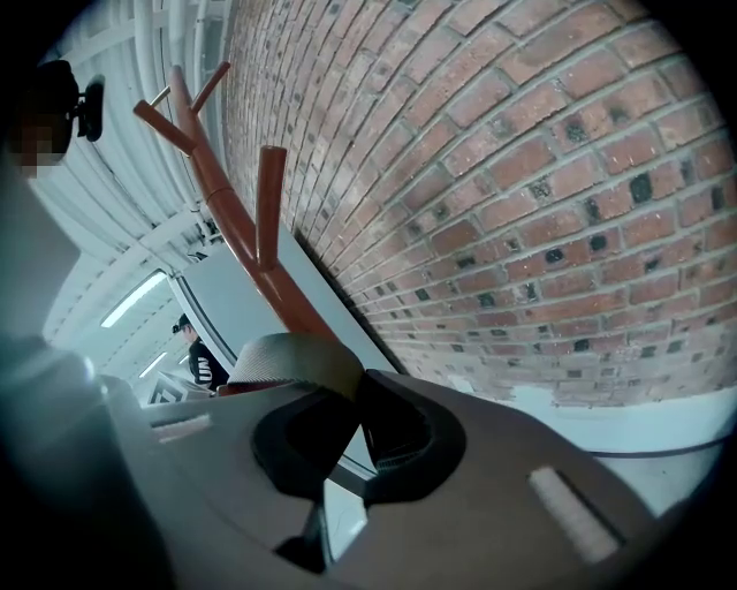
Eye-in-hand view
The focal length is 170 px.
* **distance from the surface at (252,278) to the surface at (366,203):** 391 mm
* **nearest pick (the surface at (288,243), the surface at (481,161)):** the surface at (481,161)
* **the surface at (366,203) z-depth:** 439 mm
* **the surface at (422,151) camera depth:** 269 mm
